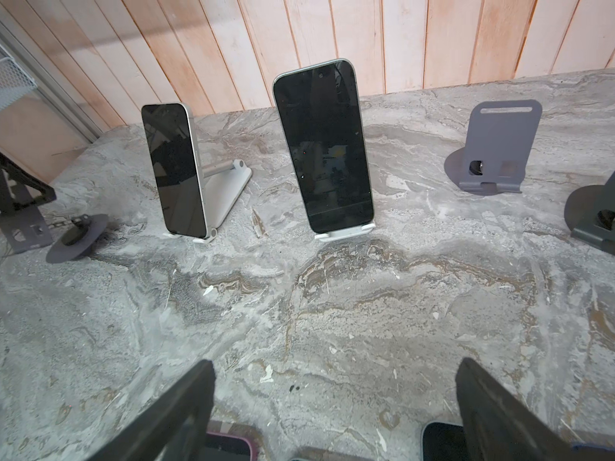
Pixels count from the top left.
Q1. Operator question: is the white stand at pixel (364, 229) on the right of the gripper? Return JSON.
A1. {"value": true}

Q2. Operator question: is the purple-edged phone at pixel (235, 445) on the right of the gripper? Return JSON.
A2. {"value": false}

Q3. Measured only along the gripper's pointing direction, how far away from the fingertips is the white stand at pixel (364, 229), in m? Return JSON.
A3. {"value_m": 0.183}

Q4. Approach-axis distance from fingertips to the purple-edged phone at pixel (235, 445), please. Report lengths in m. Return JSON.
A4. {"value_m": 0.041}

